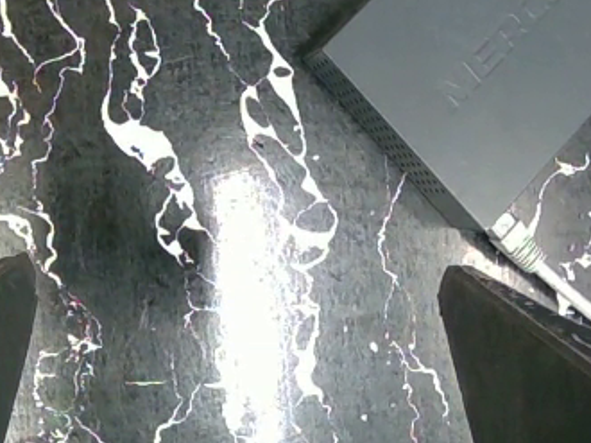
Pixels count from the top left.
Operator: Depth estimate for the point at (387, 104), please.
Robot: Approx. 269mm.
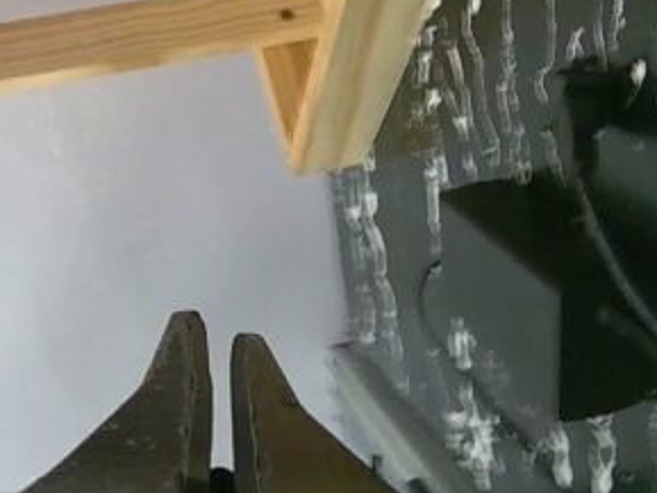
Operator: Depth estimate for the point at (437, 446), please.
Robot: Approx. 594mm.
